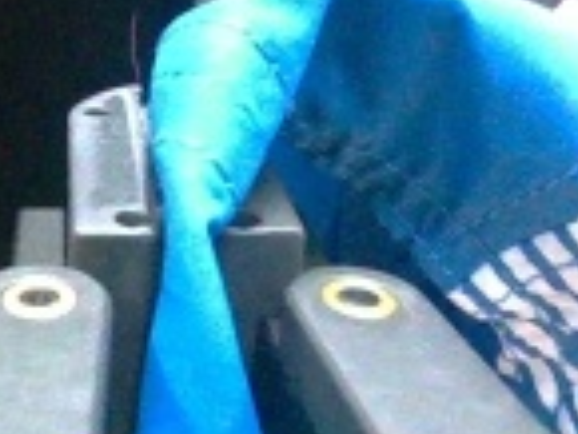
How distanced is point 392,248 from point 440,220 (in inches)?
0.40

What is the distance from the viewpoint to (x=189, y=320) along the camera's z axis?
7.9 cm

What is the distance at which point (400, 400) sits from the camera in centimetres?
6.9

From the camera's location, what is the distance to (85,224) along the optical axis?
80mm

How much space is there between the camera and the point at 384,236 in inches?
5.88

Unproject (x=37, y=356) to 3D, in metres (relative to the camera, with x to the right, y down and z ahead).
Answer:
(-0.019, 0.011, 0.066)

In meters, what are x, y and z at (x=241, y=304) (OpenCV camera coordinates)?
(-0.005, 0.008, 0.085)

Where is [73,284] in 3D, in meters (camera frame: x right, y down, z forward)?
(-0.019, 0.006, 0.075)

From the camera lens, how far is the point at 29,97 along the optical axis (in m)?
1.06

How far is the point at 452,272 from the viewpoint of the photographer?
15.0 cm

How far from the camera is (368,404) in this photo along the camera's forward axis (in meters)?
0.07

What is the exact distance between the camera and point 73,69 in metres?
1.05

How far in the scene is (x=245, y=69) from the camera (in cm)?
9.1
